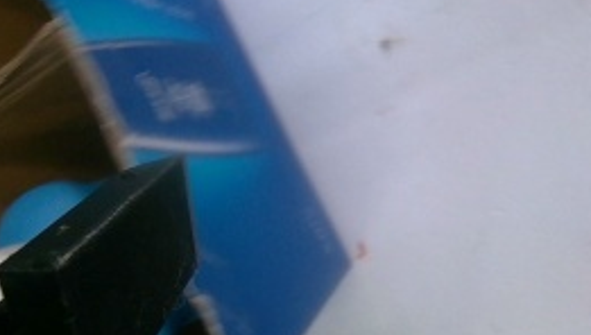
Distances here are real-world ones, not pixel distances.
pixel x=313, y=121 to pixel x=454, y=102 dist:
0.092m
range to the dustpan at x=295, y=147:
dustpan not visible
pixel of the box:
x=223, y=130
